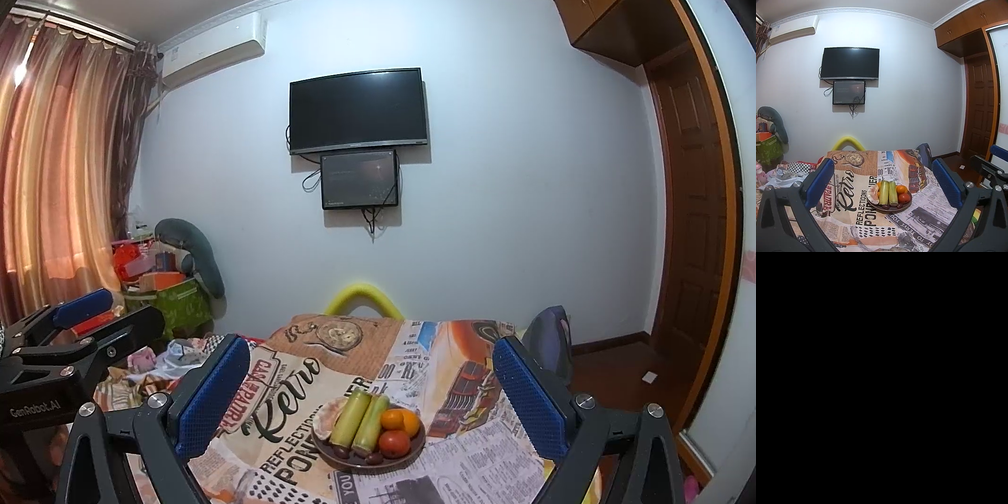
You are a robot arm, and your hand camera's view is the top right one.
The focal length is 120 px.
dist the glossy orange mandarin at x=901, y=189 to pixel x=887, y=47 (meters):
1.68
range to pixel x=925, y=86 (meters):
1.66
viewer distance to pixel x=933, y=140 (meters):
1.87
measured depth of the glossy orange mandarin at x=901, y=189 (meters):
0.43
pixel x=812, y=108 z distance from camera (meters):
1.31
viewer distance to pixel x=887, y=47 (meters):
1.41
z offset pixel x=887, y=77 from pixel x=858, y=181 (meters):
0.93
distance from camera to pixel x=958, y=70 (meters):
1.80
